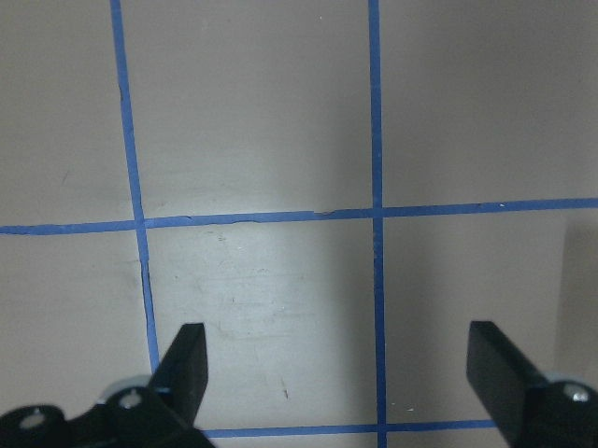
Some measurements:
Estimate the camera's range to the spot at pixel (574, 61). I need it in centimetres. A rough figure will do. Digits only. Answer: 41
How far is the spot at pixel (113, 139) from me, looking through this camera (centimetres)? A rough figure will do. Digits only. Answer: 43
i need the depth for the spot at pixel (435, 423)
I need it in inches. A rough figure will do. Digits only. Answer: 19
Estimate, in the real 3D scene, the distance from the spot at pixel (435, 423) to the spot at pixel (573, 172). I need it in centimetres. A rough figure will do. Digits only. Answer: 30
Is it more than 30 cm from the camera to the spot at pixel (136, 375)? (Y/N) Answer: Y
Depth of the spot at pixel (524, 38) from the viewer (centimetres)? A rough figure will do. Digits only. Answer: 41
